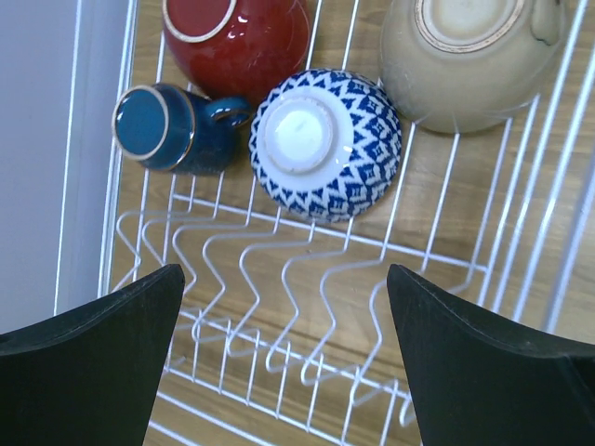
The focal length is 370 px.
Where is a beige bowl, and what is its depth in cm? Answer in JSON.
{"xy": [466, 62], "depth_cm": 19.5}
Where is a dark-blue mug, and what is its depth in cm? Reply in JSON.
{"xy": [174, 130], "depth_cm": 24.3}
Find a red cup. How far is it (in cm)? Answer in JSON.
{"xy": [234, 46], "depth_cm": 25.0}
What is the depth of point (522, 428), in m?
0.064
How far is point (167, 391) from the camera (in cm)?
38.8
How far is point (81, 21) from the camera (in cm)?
35.9
